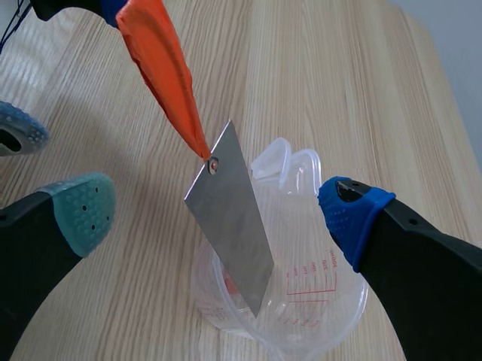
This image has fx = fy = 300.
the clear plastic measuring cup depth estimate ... 19 cm
